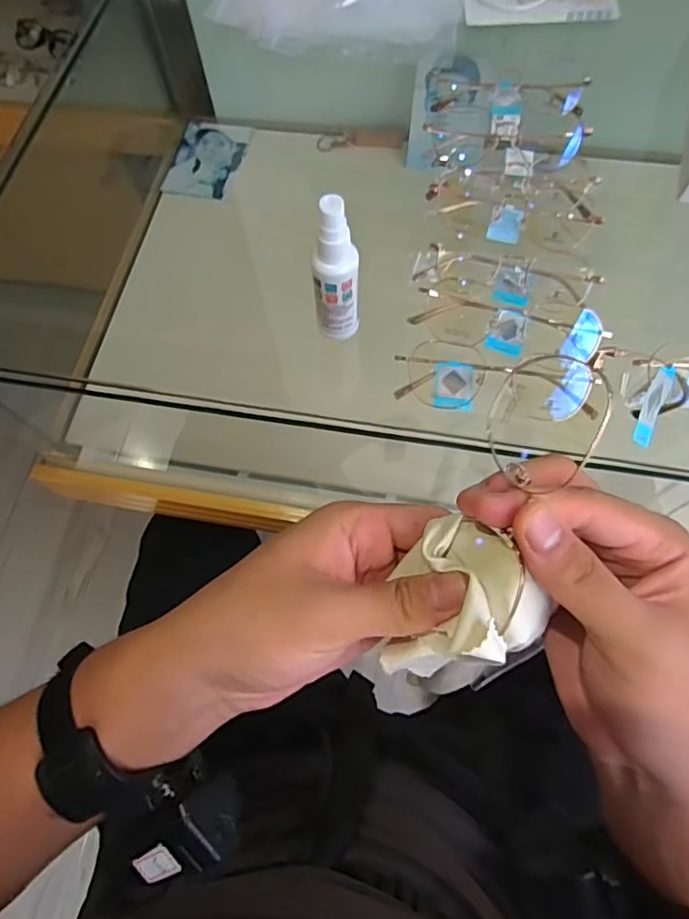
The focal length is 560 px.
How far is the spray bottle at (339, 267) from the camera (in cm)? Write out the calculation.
Endpoints: (336, 194), (335, 340)
True span ≈ 9.2 cm
Span in pixels = sqrt((336 - 335)^2 + (340 - 194)^2) = 146 px
Distance from the camera = focal length * true span / span in pixels = 560 * 9.2 / 146 = 35.3 cm
